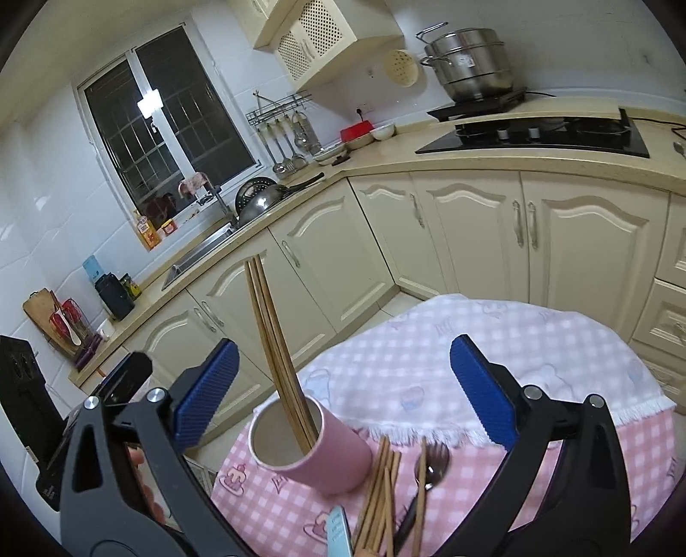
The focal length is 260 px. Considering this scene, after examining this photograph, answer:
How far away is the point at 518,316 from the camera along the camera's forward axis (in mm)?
280

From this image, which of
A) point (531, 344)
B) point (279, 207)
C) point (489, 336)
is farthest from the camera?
point (279, 207)

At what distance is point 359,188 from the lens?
45.23 inches

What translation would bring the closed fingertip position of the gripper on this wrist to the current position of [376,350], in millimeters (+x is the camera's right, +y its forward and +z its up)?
(42, 227, -84)

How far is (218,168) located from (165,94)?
658 millimetres

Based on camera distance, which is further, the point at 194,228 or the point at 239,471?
the point at 194,228

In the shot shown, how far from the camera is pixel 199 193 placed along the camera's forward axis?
49.62 inches

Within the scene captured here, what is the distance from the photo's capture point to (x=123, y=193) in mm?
1133

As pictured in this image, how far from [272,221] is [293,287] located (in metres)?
0.311

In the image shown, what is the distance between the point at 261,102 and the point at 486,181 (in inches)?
55.61

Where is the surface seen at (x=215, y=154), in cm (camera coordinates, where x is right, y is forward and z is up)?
(-80.6, 140.5, 68.3)

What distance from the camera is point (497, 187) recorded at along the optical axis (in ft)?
1.938

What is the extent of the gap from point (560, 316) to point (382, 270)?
1.169 m

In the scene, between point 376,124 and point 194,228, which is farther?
point 376,124

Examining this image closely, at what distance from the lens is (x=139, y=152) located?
3.747ft

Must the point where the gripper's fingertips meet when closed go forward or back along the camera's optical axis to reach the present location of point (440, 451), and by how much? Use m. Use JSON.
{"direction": "forward", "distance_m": 0.068}

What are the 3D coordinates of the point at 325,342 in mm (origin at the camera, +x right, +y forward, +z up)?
(-103, 1323, -405)

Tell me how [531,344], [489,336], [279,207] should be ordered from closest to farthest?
[531,344] → [489,336] → [279,207]

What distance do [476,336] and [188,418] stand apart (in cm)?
31.8

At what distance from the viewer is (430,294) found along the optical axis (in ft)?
4.053

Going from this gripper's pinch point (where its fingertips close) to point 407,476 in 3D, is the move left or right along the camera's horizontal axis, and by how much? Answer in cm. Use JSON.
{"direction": "right", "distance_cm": 6.0}

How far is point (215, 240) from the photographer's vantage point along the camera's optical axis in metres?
1.256

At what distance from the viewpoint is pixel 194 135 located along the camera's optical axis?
4.263 ft

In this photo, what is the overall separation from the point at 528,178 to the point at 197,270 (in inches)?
44.40

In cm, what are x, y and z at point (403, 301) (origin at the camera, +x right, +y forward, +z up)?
(32.2, 144.0, -20.8)

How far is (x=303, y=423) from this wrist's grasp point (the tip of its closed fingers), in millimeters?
137
